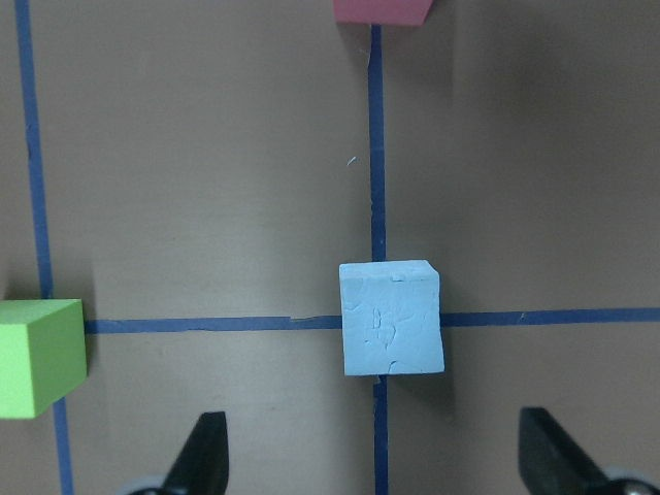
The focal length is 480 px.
left or right from the fingertips to the block seen at (390, 298) = right
the block seen at (390, 298) depth estimate = 0.275 m
Cam view up-or-down from the gripper axis for the block seen at (390, 298) = up
